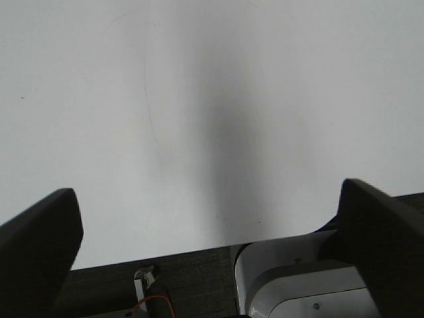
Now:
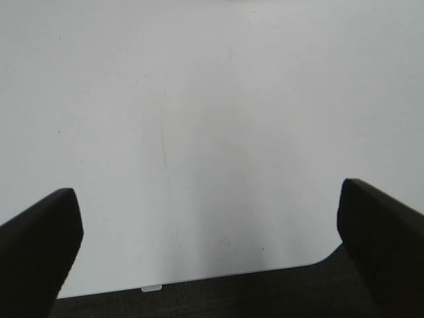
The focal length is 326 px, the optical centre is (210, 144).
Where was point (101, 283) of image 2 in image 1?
[102, 259]
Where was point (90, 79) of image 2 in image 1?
[48, 24]
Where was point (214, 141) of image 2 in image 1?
[208, 106]
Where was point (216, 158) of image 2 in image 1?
[210, 126]
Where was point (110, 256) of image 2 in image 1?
[107, 234]
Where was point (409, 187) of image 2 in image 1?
[415, 153]
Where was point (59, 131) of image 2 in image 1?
[24, 97]
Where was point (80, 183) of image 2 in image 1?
[62, 159]
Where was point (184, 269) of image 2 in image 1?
[182, 243]
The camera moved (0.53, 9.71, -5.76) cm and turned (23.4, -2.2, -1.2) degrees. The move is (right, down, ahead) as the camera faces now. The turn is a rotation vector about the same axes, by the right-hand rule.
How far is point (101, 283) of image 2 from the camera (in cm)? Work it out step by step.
Same point in image 1: (102, 259)
Lens distortion: small
Without the rotation = (102, 259) rotated by (-23.4, 2.2, 1.2) degrees = (83, 440)
Shift in y = 440 - 283 = 157 px
Pixels from centre = 440 - 144 = 296 px
Depth = (focal length * move down - pixels from centre * move ahead) / shift = (326 * 9.71 - 296 * (-5.76)) / 157 = (3165.46 - (-1704.96)) / 157 = 4870.42 / 157 = 31.0 cm
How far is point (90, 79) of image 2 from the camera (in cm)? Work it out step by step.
Same point in image 1: (48, 24)
Lens distortion: small
Without the rotation = (48, 24) rotated by (-23.4, 2.2, 1.2) degrees = (74, 160)
Shift in y = 160 - 79 = 81 px
Pixels from centre = 160 - 144 = 16 px
Depth = (focal length * move down - pixels from centre * move ahead) / shift = (326 * 9.71 - 16 * (-5.76)) / 81 = (3165.46 - (-92.16)) / 81 = 3257.62 / 81 = 40.2 cm
